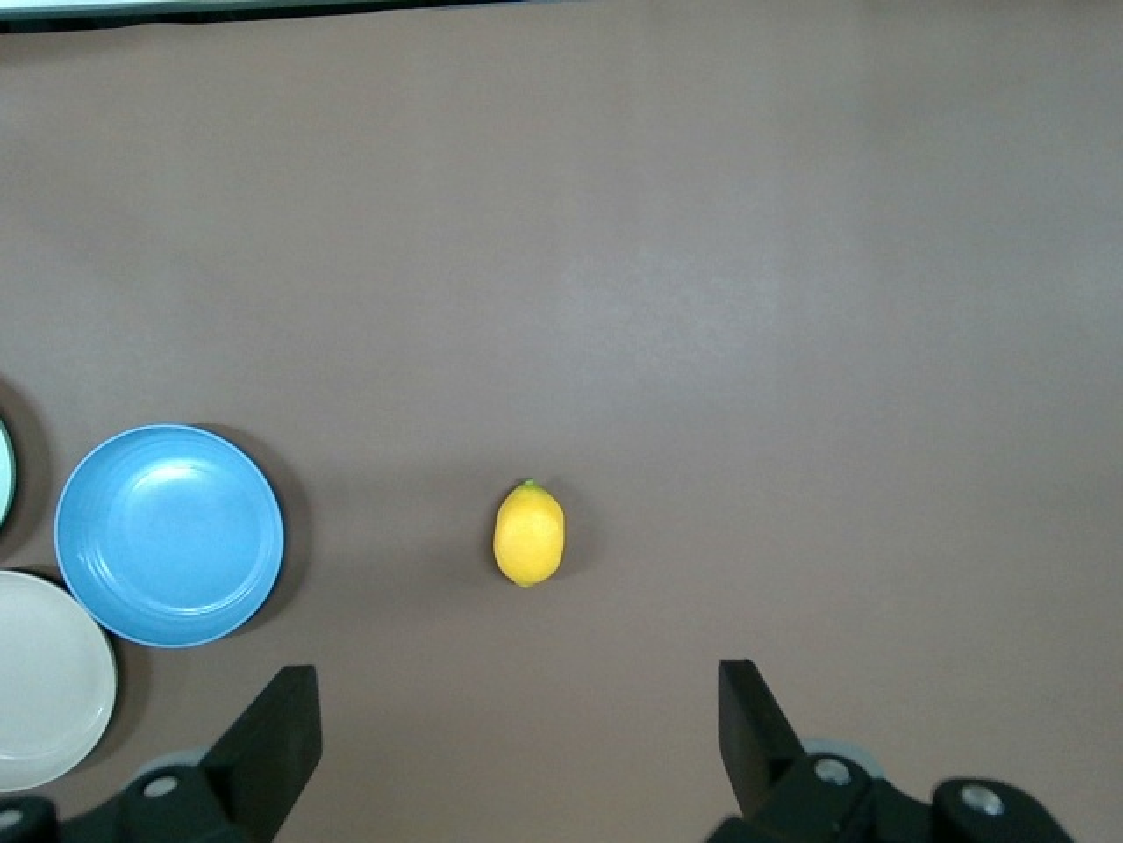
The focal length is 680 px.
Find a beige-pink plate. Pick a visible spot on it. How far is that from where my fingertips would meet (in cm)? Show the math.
Where the fingertips would meet: at (521, 671), depth ≈ 16.4 cm
Beige-pink plate: at (44, 682), depth ≈ 60.1 cm
Forward = object depth - fingertip depth = 60.1 - 16.4 = 43.7 cm
Right of the fingertips ≈ -45.5 cm
Down from the fingertips ≈ 17.1 cm
Straight-line distance = sqrt(forward^2 + right^2 + down^2) = sqrt(43.7^2 + (-45.5)^2 + 17.1^2) = 65.4 cm
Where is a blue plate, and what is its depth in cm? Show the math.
Position in the image: (167, 533)
Edges: (55, 535), (285, 535)
Span in the image = 285 - 55 = 230 px
Real span ≈ 19.6 cm
Depth = focal length * real span / span in the image = 680 * 19.6 / 230 = 57.9 cm
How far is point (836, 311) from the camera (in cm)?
61.0
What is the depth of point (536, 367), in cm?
61.1
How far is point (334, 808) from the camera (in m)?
0.627
